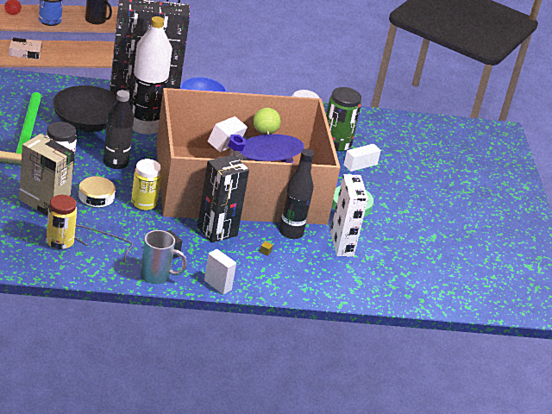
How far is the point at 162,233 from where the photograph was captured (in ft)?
10.20

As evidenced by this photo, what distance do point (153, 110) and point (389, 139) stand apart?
2.123ft

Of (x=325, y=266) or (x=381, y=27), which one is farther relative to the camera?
(x=381, y=27)

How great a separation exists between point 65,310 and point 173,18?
3.528 feet

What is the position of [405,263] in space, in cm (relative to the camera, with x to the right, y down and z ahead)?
(30.8, 13.4, 331.8)

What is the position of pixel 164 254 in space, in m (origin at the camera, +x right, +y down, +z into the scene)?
(-0.245, 0.105, 3.067)

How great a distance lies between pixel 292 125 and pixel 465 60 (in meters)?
2.36

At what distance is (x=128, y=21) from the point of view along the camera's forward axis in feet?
11.55

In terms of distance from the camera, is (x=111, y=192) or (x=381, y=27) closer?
(x=111, y=192)

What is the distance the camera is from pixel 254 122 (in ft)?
11.31

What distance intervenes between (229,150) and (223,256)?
47.2cm

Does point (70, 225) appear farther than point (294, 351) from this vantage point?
No

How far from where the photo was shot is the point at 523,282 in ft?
10.93

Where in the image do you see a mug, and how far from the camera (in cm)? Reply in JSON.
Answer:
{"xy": [159, 257], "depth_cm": 306.8}

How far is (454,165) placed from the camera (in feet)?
12.11

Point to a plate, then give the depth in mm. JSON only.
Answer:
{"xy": [272, 147], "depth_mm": 3420}

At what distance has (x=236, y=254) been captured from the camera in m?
3.24

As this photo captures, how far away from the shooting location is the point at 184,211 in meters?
3.31

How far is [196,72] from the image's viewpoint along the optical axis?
536.1 cm
